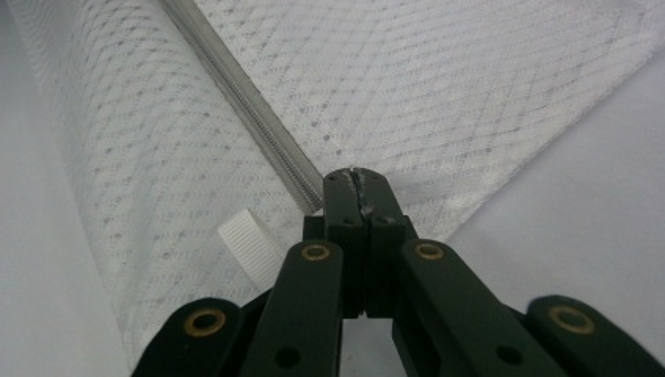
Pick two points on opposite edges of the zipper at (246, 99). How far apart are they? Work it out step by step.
Physical size ≈ 1.2 cm
Edges: (234, 108), (260, 91)
Size in pixels = √((260 - 234)² + (108 - 91)²) = 31 px
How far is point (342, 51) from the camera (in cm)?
14.2
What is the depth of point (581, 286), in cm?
9.4
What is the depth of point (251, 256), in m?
0.08
